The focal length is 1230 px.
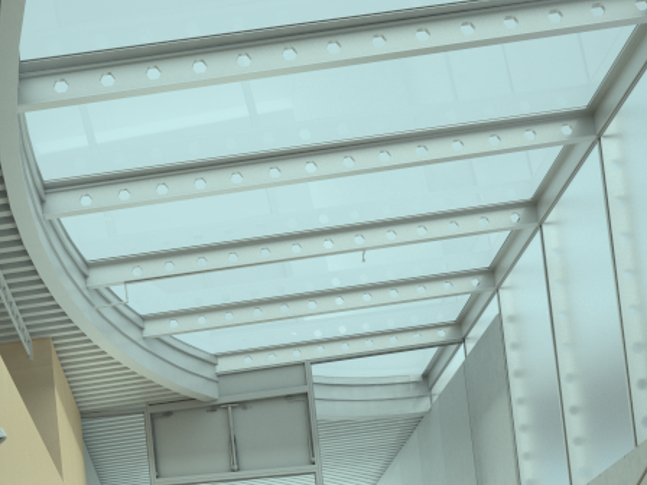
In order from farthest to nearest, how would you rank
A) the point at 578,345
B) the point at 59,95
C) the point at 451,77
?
the point at 578,345 → the point at 451,77 → the point at 59,95

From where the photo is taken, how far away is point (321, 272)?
13302 mm

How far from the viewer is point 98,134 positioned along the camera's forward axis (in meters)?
9.77

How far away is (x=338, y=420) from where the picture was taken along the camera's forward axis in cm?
1513

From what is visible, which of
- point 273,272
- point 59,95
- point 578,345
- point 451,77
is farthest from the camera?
point 273,272

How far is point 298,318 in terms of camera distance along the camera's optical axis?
47.7ft

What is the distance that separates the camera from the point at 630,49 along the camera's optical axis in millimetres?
10184

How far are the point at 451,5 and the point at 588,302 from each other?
316cm

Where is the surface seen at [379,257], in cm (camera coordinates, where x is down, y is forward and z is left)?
(16, 1322, -56)

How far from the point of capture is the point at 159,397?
1479 cm

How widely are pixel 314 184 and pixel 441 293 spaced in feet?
10.6

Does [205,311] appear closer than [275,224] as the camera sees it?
No

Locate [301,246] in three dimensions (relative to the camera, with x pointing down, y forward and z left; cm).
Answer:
(5, 1223, 21)

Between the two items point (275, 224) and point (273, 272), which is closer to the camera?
point (275, 224)

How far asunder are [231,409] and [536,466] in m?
4.11

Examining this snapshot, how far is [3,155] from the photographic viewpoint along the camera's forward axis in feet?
28.0

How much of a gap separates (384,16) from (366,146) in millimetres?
1779

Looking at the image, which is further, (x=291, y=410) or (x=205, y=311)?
(x=291, y=410)

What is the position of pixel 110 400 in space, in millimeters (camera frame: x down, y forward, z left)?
(1734, 14533, 2474)

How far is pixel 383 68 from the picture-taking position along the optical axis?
9.74m

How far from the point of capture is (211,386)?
15018 millimetres

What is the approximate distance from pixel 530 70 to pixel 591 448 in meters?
3.14

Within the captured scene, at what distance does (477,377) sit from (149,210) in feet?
17.5
